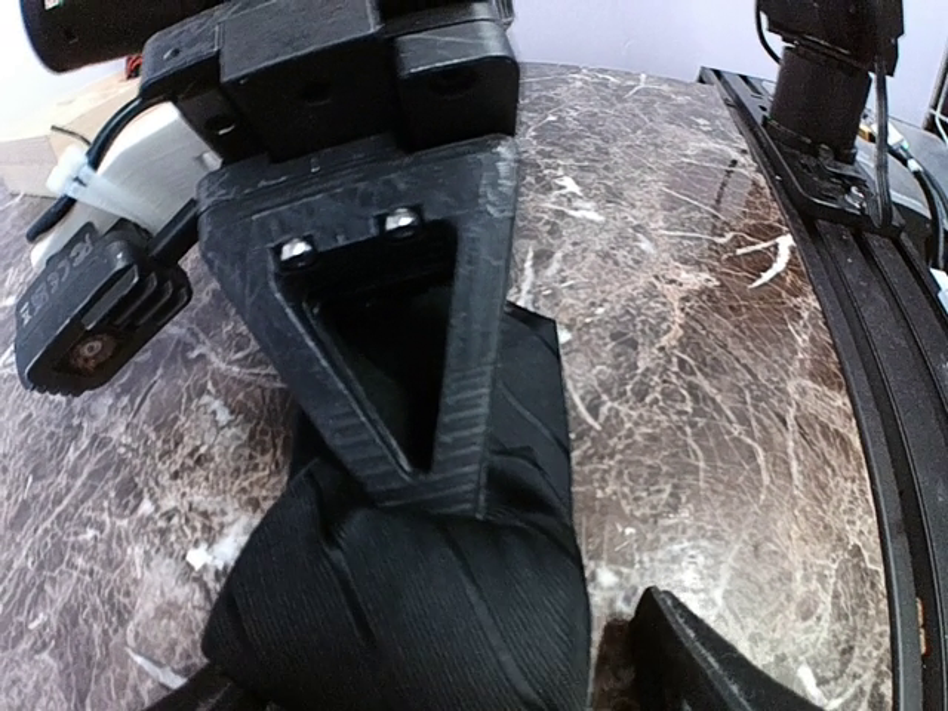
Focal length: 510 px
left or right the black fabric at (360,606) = left
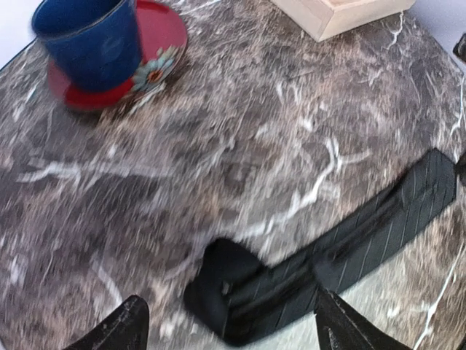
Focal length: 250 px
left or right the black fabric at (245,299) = right
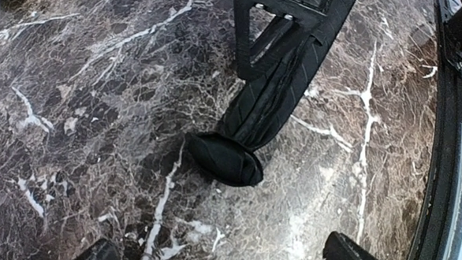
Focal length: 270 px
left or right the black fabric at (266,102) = right
